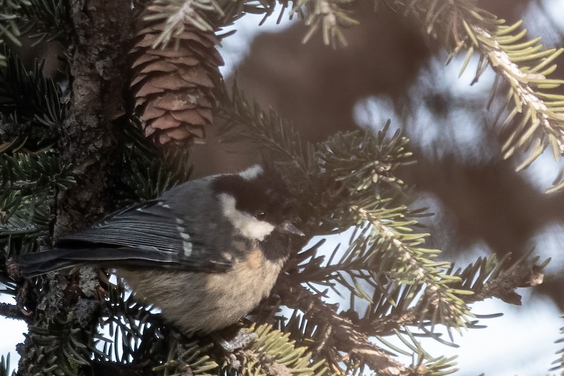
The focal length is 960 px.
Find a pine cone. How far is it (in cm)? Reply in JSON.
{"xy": [174, 84], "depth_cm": 32.0}
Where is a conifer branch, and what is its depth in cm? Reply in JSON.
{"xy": [418, 269], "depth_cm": 31.3}
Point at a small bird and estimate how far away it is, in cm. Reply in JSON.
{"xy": [190, 248], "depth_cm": 39.4}
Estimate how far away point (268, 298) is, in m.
0.367
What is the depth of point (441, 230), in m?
0.440
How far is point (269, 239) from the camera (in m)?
0.378
